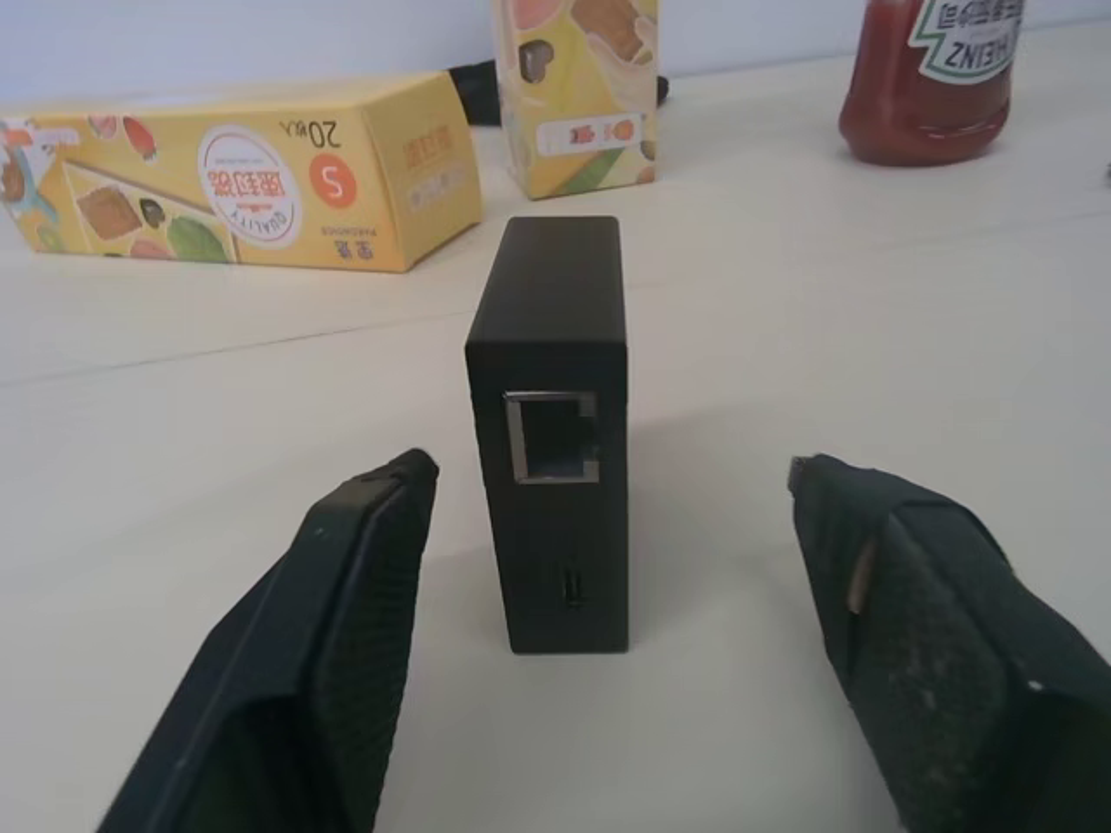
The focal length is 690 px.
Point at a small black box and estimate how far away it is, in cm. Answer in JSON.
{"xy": [547, 427], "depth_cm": 8.8}
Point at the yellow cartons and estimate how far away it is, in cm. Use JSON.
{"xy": [242, 193], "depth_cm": 27.2}
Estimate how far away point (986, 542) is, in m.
0.07
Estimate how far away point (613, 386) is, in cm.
8.5
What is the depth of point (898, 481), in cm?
8.2
